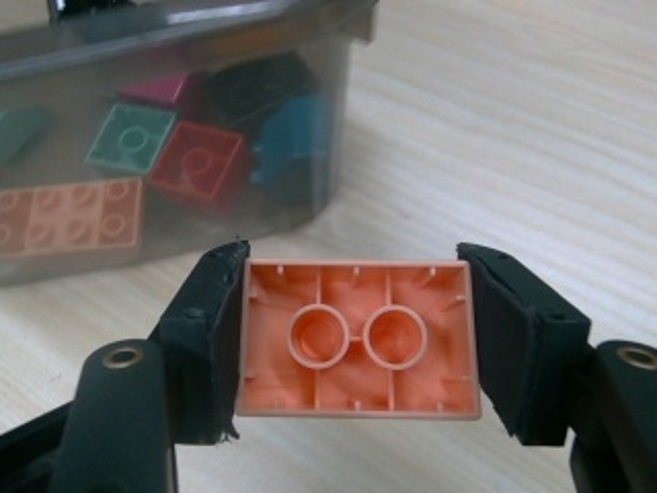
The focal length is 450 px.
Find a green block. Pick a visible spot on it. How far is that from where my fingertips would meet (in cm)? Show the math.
Where the fingertips would meet: pixel (350, 272), depth ≈ 11.2 cm
Green block: pixel (136, 128), depth ≈ 11.3 cm
Ahead = object depth − fingertip depth = 11.3 − 11.2 = 0.1 cm
Right of the fingertips ≈ -5.4 cm
Down from the fingertips ≈ -3.7 cm
Total distance = √(ahead² + right² + down²) = √(0.1² + (-5.4)² + (-3.7)²) = 6.5 cm
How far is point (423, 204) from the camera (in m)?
0.20
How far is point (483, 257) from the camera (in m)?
0.09
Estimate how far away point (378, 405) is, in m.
0.08
